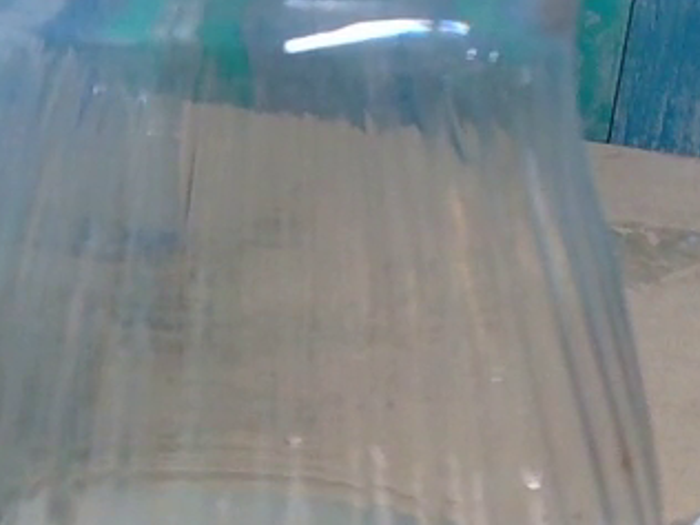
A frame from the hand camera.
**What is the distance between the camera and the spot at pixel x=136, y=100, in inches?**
9.8 in

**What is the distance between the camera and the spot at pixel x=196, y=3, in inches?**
11.1 in

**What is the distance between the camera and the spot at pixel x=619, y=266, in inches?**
17.7 in

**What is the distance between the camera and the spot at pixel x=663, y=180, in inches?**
22.7 in

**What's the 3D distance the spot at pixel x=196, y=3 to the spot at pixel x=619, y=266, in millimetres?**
262 mm

